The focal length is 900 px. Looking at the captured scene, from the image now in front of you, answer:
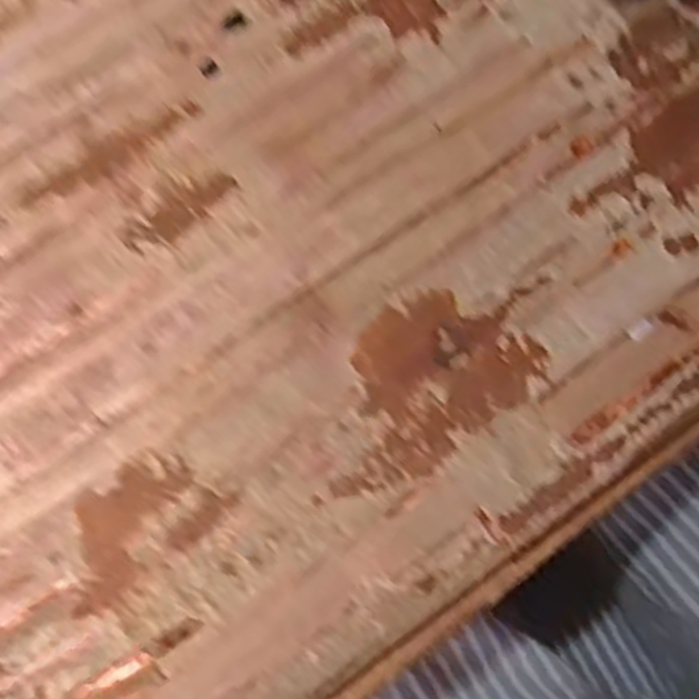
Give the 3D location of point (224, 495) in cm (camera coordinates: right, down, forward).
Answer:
(-4.7, 5.4, 34.4)

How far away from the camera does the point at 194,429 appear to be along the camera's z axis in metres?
0.35

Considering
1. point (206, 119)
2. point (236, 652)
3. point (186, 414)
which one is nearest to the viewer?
point (236, 652)

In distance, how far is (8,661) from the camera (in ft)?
1.07

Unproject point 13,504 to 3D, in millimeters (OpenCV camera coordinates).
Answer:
(-127, 58, 348)

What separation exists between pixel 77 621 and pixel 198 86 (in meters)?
0.24

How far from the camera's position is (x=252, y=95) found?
0.41m

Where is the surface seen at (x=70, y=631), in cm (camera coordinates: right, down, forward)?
(-9.9, 9.9, 32.9)

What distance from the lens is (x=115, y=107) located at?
16.31 inches

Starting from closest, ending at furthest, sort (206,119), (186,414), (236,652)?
(236,652), (186,414), (206,119)

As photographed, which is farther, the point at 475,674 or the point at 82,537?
the point at 475,674

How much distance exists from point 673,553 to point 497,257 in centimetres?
18.5

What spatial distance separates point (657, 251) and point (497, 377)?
0.09 meters

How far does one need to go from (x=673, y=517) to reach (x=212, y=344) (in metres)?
0.24

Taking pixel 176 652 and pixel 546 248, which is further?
pixel 546 248

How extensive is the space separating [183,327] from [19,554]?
105 mm

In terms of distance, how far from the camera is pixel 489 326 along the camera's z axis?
363 mm

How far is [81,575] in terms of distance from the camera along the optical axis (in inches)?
13.16

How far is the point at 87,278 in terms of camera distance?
1.248ft

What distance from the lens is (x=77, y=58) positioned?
0.43m

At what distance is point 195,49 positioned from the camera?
1.398 ft

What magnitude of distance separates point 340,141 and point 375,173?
0.88 inches

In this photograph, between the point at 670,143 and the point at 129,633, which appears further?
the point at 670,143
